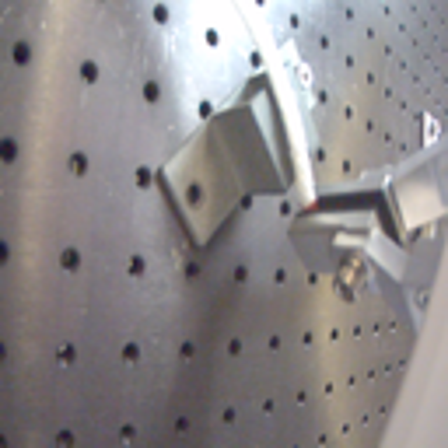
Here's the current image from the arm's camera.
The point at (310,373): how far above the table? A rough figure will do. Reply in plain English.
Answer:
Its height is 0 centimetres.
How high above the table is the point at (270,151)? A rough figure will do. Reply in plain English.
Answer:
Its height is 3 centimetres.
